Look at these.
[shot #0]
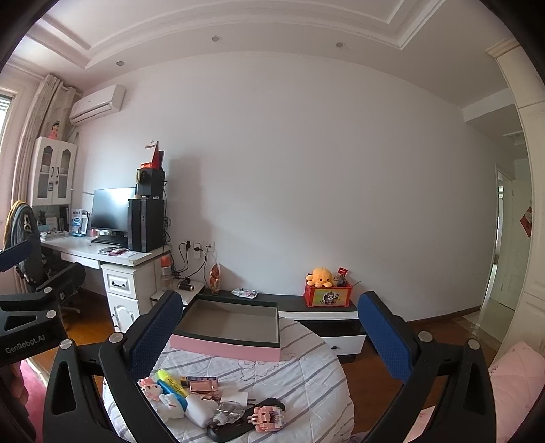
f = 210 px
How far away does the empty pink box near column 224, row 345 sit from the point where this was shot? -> 44 centimeters.
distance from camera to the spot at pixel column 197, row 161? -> 152 centimeters.
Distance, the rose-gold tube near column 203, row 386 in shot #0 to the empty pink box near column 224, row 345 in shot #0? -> 14 centimeters.
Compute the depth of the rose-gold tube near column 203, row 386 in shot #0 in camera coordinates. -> 30 centimeters.
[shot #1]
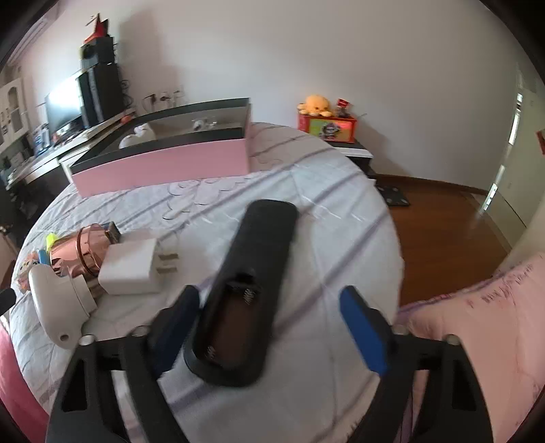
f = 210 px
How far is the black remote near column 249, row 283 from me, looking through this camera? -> 13 centimeters.
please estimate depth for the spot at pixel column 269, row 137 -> 32 centimeters.
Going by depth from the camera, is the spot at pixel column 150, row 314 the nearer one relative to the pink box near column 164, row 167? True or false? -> True.
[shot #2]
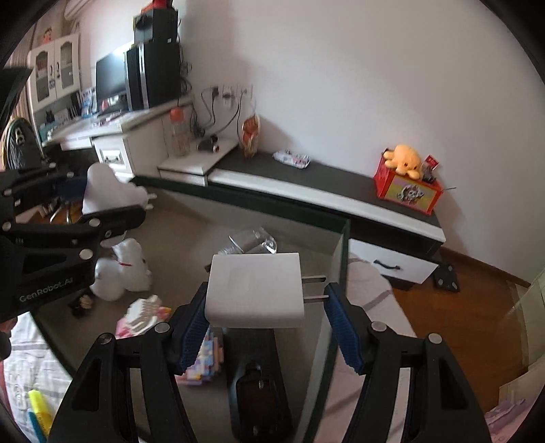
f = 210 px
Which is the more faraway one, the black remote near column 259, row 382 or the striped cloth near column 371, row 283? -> The striped cloth.
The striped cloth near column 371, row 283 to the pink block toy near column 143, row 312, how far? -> 22 centimeters.
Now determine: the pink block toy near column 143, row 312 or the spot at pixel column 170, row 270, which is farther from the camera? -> The spot at pixel column 170, row 270.
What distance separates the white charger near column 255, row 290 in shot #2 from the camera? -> 10 centimeters.
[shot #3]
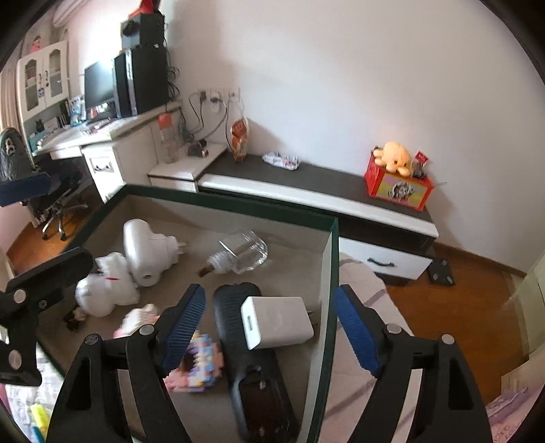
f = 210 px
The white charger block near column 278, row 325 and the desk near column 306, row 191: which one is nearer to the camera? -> The white charger block.
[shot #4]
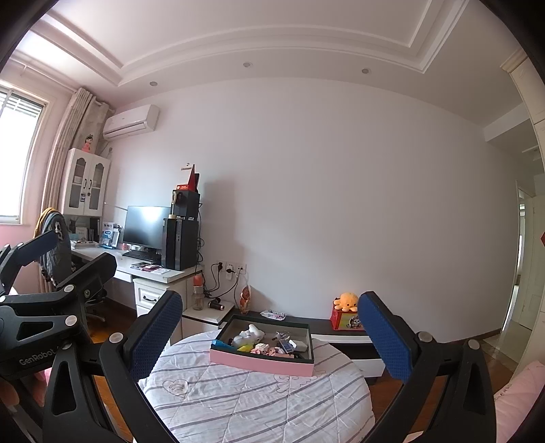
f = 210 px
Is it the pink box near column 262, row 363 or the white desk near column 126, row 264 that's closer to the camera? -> The pink box.
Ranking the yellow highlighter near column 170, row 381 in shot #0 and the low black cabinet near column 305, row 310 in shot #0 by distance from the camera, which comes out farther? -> The low black cabinet.
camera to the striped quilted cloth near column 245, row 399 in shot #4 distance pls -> 36 centimeters.
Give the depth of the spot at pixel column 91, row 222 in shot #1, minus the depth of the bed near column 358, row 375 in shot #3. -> 5 centimeters.
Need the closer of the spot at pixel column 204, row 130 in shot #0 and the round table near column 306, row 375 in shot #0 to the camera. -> The round table near column 306, row 375 in shot #0.
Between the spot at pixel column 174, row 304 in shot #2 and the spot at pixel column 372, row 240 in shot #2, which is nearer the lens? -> The spot at pixel column 174, row 304 in shot #2.
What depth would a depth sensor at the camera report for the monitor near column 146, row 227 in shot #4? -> 161 centimeters.
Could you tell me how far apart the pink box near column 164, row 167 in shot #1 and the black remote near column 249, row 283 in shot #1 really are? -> 18 centimeters.
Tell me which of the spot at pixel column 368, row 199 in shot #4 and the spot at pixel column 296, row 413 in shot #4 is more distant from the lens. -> The spot at pixel column 368, row 199 in shot #4.
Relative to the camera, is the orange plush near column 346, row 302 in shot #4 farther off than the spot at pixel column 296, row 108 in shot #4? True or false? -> False.
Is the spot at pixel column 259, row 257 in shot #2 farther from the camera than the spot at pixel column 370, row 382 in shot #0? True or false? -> False.
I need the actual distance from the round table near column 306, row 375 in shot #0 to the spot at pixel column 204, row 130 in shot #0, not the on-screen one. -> 171 centimeters.
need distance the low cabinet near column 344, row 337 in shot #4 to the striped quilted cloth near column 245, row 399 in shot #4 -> 110 centimeters.
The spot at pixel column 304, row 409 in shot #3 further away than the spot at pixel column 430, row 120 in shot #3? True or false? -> False.
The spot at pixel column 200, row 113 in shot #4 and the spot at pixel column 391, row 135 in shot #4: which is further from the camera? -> The spot at pixel column 200, row 113 in shot #4.
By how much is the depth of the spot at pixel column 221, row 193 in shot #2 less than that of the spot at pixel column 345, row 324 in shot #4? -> 112 centimeters.
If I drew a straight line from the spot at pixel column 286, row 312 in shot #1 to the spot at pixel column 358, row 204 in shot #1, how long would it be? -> 13 centimeters.
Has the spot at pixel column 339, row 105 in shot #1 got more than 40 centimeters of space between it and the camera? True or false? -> True.
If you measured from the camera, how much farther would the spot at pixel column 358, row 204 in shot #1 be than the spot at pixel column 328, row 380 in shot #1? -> 10 centimeters.
